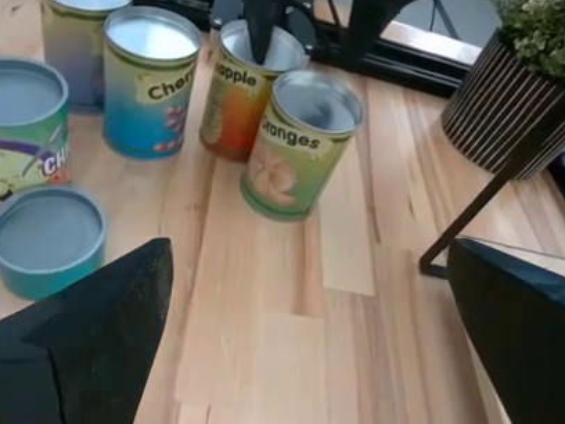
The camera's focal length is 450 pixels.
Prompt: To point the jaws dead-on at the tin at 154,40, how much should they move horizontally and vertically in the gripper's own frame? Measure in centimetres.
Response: 9.7 centimetres left; 3.5 centimetres up

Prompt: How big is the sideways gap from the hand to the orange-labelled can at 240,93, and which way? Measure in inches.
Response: 1.5 inches left

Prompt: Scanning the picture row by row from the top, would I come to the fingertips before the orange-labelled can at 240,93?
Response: no

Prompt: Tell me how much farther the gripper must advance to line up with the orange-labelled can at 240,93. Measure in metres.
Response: 0.248 metres

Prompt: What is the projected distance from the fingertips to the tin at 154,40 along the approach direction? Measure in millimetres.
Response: 234 millimetres

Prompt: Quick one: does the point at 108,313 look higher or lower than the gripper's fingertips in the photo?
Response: lower

